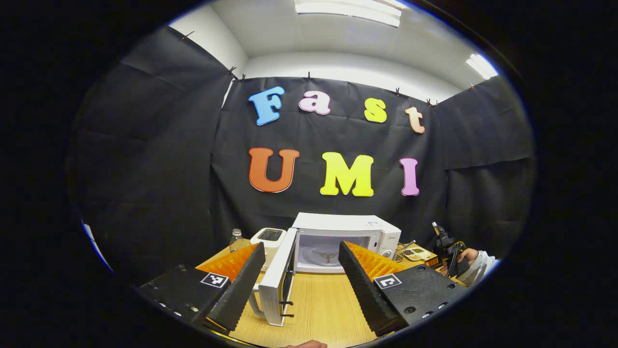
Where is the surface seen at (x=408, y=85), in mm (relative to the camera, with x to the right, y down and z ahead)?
(998, -1007, 1014)

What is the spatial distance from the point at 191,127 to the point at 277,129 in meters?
0.544

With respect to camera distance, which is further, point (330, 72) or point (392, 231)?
point (330, 72)

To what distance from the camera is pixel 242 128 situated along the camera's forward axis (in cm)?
90.2

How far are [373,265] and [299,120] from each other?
3.235ft

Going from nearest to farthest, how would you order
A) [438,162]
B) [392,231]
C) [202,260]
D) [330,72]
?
[392,231] < [202,260] < [438,162] < [330,72]

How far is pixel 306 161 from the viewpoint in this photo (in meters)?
0.910

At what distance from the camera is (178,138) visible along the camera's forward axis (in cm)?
59.1

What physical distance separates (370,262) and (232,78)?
1.400 meters

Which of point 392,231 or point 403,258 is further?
point 403,258

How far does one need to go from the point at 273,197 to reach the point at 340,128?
25.44 inches

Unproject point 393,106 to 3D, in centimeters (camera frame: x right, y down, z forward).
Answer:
(69.3, -63.1, 97.8)

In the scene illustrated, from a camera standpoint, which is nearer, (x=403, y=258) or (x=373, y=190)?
(x=403, y=258)

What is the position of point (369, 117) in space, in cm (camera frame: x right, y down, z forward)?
(44.1, -47.2, 96.6)

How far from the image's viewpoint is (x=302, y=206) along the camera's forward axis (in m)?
0.872

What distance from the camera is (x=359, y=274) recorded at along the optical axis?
0.266 ft

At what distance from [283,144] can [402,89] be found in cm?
124.1

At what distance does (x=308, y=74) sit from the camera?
39.25 inches

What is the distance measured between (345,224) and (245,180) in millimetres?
632

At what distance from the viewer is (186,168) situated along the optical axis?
0.653 metres

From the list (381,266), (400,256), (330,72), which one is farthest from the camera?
(330,72)

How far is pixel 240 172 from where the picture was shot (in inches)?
34.05

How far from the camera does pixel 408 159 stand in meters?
0.906
